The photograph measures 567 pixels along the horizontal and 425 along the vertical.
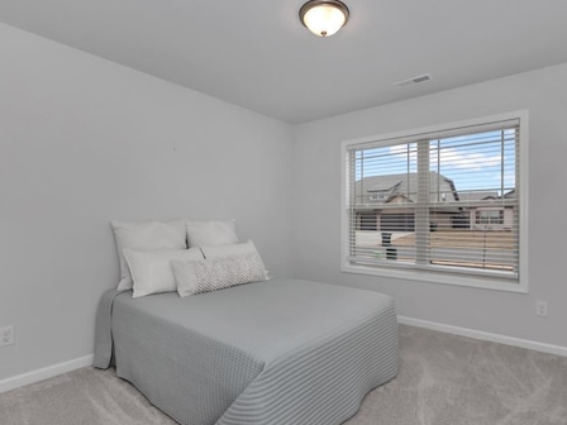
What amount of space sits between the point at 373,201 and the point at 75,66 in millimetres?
2917

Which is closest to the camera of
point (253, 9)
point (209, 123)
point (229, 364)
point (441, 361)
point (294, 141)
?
point (229, 364)

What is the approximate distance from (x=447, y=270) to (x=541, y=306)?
0.80 m

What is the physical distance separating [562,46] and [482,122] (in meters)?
0.75

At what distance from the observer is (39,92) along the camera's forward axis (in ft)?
8.16

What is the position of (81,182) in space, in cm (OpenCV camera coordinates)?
(-147, -22, 264)

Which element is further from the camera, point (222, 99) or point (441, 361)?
point (222, 99)

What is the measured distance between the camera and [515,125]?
269 centimetres

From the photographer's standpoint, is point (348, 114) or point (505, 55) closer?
point (505, 55)

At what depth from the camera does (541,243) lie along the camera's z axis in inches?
98.8

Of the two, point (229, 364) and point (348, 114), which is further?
point (348, 114)

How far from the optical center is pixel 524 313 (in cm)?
258

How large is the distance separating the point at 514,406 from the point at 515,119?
7.29ft

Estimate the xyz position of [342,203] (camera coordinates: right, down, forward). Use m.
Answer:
(0.71, -0.11, 3.86)

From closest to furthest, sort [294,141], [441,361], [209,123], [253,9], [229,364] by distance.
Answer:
[229,364] → [253,9] → [441,361] → [209,123] → [294,141]

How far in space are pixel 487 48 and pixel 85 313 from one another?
3.54 meters

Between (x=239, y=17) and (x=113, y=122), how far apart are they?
1379 millimetres

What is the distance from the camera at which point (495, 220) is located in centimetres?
281

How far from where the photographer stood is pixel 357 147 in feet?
12.4

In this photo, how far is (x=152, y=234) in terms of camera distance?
279 centimetres

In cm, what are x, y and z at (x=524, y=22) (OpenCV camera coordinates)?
(151, -119, 197)

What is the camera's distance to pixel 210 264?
2619mm

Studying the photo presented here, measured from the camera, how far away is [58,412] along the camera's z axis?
199 centimetres
